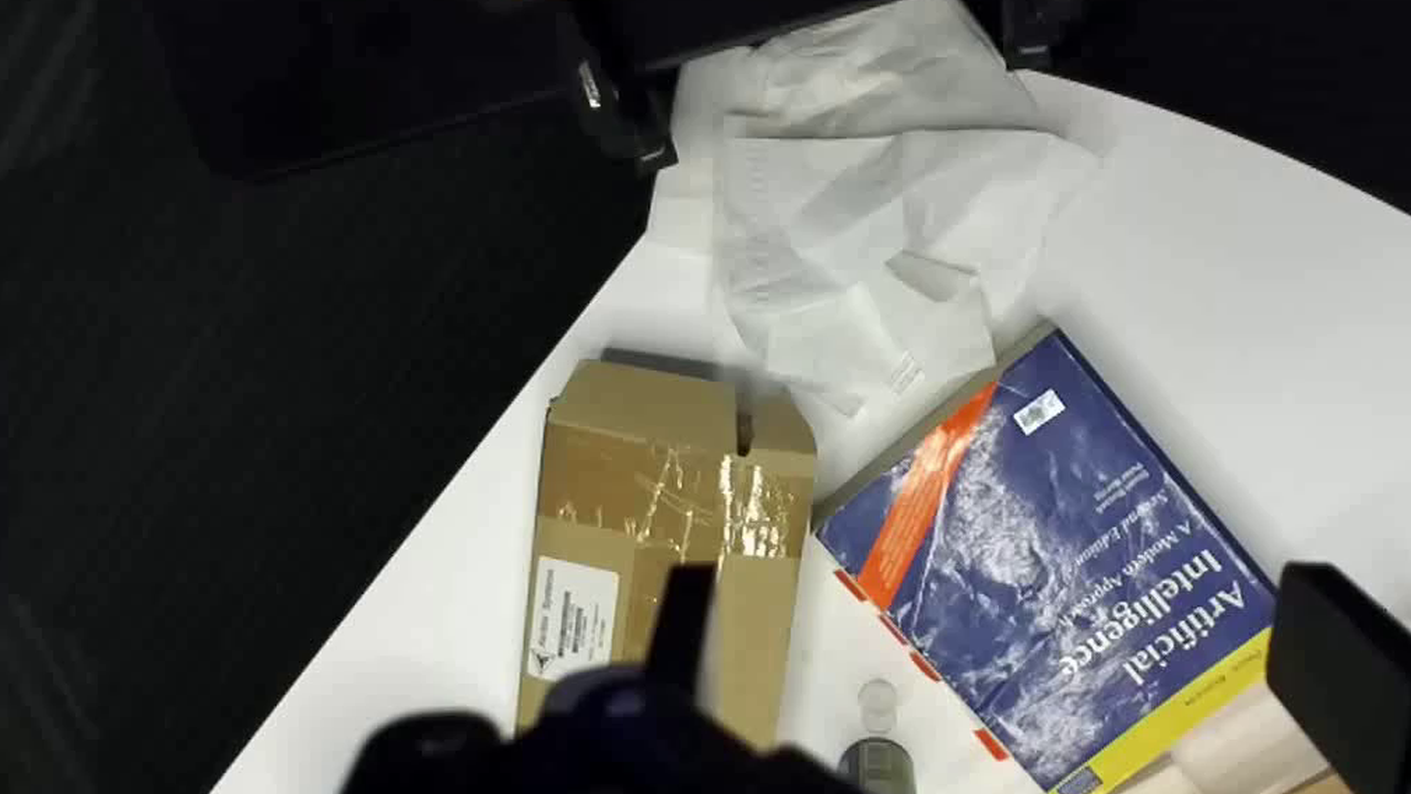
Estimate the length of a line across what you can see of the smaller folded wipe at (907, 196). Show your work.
Physical size ≈ 21.4 cm
Endpoints: (719, 301), (1045, 121)
Size in pixels = sqrt((1045 - 719)^2 + (301 - 121)^2) = 372 px
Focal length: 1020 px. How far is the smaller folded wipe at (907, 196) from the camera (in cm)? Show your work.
Distance = focal length * physical size / size in pixels = 1020 * 21.4 / 372 = 58.7 cm
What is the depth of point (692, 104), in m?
0.581
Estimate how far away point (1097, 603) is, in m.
0.604
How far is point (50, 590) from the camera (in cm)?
144.1
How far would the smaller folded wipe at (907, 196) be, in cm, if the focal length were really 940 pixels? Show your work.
Distance = focal length * physical size / size in pixels = 940 * 21.4 / 372 = 54.1 cm
